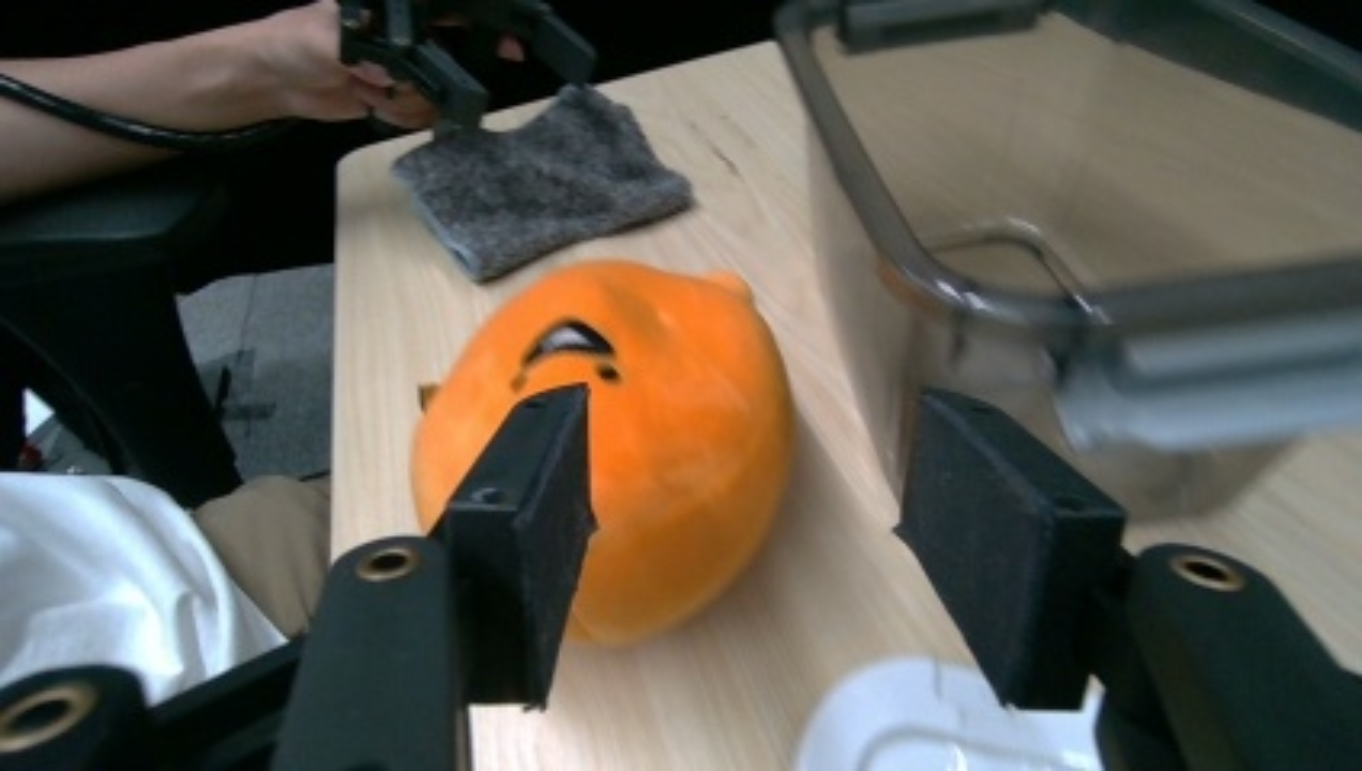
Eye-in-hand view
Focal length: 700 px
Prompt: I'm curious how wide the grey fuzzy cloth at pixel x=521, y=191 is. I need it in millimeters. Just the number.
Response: 141

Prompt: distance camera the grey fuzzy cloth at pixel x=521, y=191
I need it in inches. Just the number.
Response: 16.4

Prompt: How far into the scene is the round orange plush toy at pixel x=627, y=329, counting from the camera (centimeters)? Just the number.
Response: 20.1

